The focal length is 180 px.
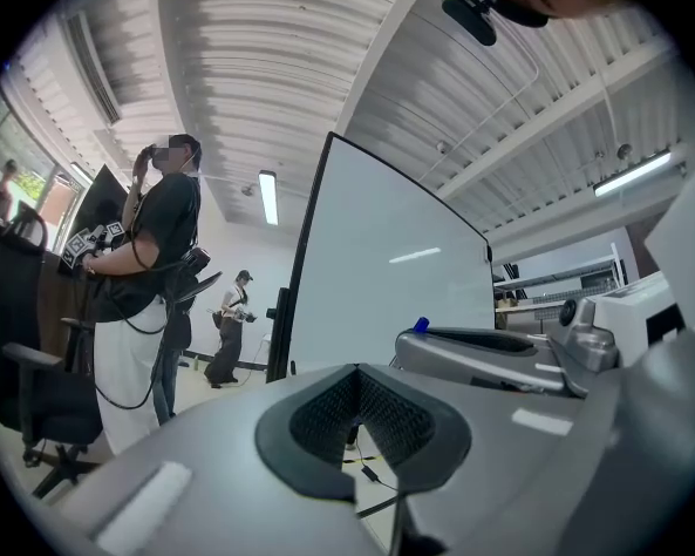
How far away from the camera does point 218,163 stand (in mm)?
1870

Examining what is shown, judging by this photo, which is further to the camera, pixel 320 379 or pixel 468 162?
pixel 468 162

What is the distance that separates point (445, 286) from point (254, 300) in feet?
10.603

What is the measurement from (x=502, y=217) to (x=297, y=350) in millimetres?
3489

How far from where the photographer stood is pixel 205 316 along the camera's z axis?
9.039 ft

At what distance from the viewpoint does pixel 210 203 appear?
8.100 ft

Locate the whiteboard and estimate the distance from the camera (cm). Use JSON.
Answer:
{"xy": [375, 277], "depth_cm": 49.9}

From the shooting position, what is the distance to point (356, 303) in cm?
45.5

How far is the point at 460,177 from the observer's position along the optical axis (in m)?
1.747

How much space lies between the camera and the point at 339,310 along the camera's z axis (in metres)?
0.427

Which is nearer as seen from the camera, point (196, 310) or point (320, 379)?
point (320, 379)

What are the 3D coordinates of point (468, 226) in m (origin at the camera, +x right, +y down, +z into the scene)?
(0.698, -0.301, 0.886)

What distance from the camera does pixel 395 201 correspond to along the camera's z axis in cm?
60.4

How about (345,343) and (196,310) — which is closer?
(345,343)

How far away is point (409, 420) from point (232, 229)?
12.788 feet

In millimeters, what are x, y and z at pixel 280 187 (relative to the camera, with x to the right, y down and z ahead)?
(-986, -1343, 2372)

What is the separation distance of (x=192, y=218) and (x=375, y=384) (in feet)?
2.759

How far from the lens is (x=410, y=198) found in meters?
0.654
